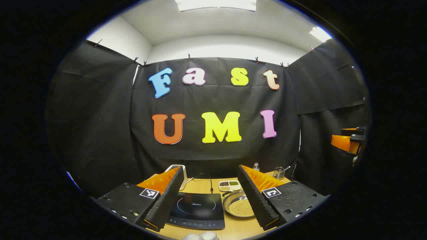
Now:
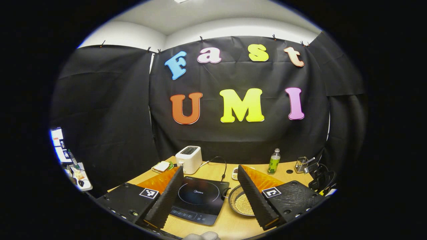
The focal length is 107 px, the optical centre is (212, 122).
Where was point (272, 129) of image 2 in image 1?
[248, 147]
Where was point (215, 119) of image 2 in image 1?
[197, 140]
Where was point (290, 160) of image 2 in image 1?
[267, 171]
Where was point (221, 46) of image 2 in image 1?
[207, 67]
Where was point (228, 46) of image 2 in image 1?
[213, 68]
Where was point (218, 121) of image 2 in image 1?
[199, 142]
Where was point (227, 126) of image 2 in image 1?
[208, 146]
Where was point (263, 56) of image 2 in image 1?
[244, 80]
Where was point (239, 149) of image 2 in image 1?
[220, 166]
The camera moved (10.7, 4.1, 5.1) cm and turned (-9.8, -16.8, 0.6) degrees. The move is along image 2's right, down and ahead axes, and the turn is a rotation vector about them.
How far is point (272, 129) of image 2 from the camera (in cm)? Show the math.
Match in image 1: (248, 147)
Lens distortion: too large to triangulate
Depth ≈ 72.0 cm
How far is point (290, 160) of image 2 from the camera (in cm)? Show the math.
Match in image 1: (267, 171)
Lens distortion: too large to triangulate
Depth ≈ 67.8 cm
